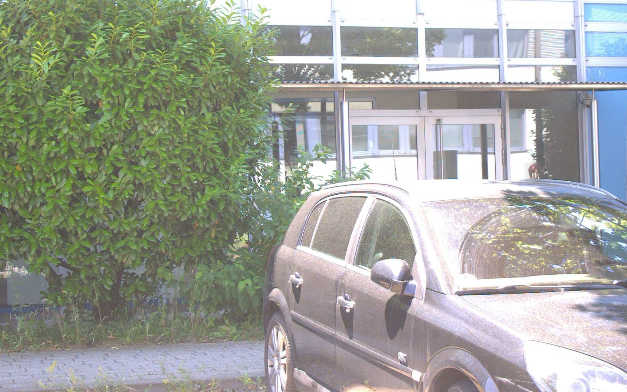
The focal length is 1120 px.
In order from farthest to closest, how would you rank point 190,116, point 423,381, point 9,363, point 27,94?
point 190,116
point 27,94
point 9,363
point 423,381

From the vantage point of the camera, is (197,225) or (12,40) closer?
(12,40)

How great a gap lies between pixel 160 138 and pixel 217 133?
578mm

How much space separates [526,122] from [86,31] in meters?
9.50

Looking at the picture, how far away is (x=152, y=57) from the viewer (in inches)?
375

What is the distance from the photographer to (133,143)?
9.79 metres

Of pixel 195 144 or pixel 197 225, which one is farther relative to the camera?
pixel 197 225

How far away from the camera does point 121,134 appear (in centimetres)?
947

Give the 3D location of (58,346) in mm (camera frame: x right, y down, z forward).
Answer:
(-2132, 1292, 9428)

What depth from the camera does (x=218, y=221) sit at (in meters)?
10.1

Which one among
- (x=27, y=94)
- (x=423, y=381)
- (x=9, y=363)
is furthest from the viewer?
(x=27, y=94)

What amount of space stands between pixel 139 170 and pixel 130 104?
0.58 m

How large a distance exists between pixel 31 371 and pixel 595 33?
399 inches

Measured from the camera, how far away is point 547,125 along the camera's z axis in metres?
17.0

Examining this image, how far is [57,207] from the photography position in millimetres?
9399

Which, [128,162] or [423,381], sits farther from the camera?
[128,162]

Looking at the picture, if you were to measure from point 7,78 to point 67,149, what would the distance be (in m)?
0.76

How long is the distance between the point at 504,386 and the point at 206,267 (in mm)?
6528

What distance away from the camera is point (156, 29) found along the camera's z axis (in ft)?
32.4

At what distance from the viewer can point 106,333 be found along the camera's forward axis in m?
9.90

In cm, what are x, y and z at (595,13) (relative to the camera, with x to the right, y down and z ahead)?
(397, -248, 1568)

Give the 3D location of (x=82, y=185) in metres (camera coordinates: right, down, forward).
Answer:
(-1.94, -0.06, 9.49)

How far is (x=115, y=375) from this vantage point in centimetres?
819
